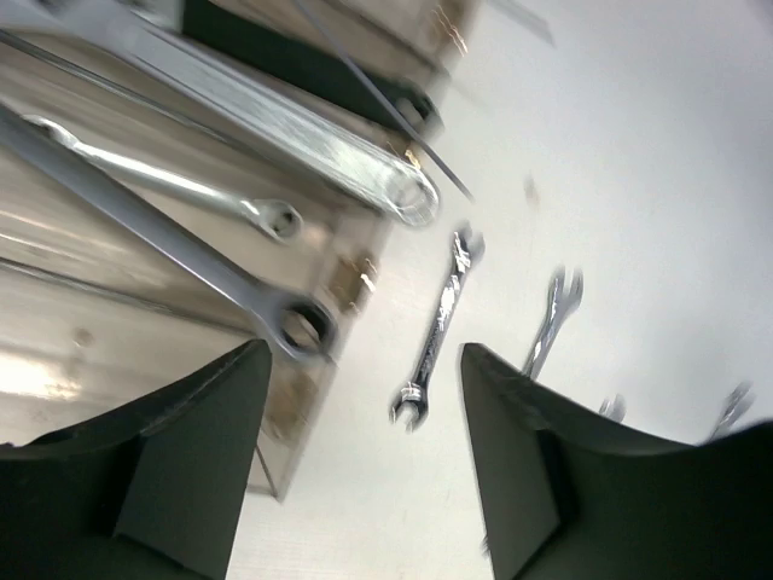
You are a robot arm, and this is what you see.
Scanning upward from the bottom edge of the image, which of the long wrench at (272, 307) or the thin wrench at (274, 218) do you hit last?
the thin wrench
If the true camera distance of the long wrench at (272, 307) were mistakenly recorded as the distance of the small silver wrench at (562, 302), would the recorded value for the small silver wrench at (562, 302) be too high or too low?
too low
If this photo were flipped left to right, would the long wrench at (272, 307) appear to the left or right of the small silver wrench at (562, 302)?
right
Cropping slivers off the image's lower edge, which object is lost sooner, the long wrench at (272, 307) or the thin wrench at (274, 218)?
the long wrench
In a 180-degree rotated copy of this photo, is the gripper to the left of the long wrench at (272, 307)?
yes
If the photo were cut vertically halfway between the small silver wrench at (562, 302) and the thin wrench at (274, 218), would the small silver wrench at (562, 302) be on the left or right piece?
right
